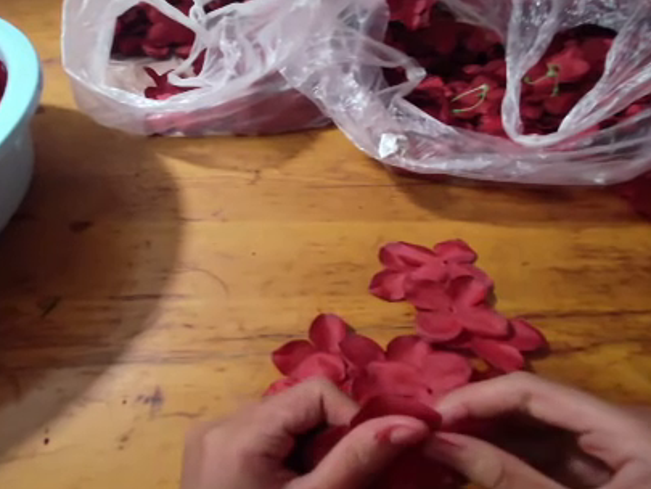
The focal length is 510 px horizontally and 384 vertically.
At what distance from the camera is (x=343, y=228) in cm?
34.1

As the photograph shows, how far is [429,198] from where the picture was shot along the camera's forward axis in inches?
14.17

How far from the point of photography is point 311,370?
0.908ft

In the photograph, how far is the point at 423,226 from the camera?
0.347 metres

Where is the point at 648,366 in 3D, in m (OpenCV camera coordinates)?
(0.164, 0.080, 0.296)

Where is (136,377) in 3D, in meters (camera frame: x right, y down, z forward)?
(-0.100, 0.091, 0.275)

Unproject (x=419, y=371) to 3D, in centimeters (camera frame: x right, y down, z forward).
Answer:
(4.4, 8.0, 27.1)

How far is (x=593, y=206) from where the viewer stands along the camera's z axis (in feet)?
1.185

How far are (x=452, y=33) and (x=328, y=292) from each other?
1.010ft

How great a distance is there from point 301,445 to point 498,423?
8.0 cm

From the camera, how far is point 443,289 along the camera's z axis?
30.8 centimetres

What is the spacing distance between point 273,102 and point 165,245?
0.167m

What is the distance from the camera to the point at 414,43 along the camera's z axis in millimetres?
413

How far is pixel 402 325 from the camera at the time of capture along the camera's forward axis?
300 millimetres

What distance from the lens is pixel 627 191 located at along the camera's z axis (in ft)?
1.198

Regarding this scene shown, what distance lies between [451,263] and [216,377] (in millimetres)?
159
